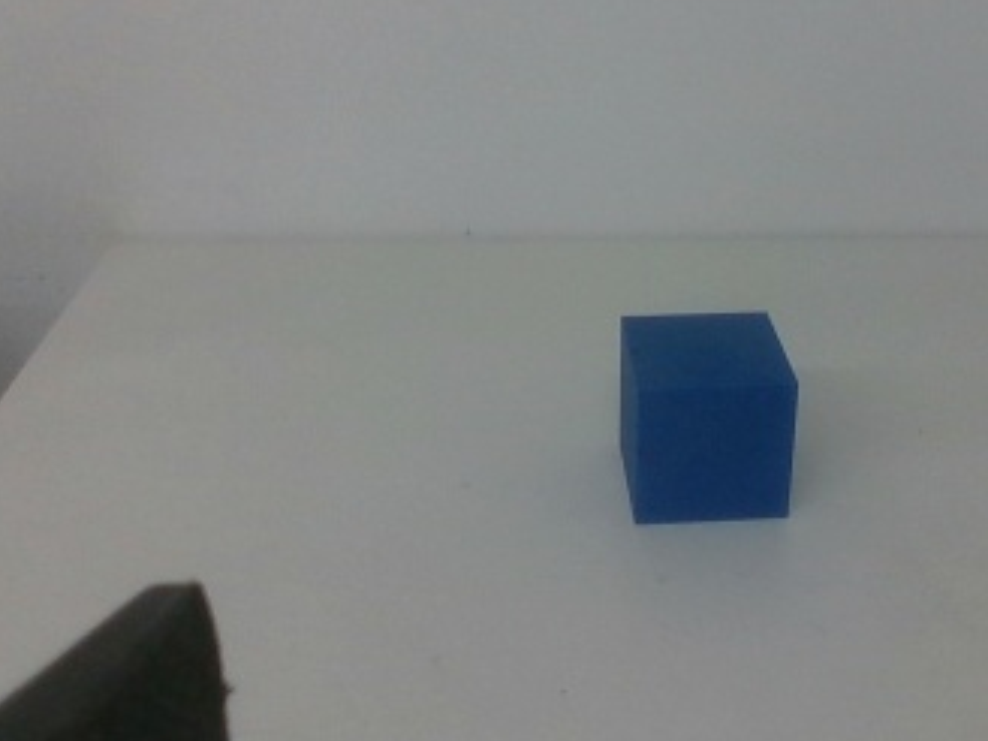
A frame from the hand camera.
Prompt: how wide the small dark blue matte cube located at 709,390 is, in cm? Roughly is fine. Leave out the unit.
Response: 5

